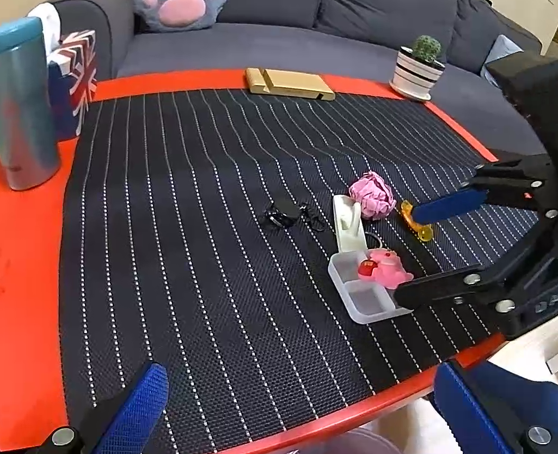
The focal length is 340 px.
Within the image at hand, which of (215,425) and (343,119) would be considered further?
(343,119)

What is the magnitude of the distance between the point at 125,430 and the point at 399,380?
17.3cm

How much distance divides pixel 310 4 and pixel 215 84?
0.88 m

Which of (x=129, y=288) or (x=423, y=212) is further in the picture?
(x=423, y=212)

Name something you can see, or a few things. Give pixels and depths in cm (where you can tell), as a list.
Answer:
- potted cactus (420, 68): 53.4 cm
- crumpled pink paper ball (371, 194): 27.5 cm
- grey sofa (297, 4): 103.4 cm
- wooden stand (289, 81): 47.9 cm
- red table (4, 297)
- orange wrapper (423, 230)

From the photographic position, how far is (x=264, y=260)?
0.24 m

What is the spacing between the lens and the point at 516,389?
30.2 cm

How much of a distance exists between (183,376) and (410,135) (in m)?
0.44

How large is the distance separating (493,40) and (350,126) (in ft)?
4.65

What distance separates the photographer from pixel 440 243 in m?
0.29

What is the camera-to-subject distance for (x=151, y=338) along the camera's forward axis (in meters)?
0.18

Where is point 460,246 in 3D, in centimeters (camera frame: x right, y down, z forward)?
(17.9, 1.4, 29.6)

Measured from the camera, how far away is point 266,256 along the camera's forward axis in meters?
0.25

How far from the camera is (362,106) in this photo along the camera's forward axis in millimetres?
496

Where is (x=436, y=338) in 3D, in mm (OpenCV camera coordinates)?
(115, 79, 214)

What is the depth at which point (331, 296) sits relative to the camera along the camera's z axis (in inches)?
9.00

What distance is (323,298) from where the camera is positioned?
8.91 inches

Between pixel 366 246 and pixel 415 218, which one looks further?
pixel 366 246
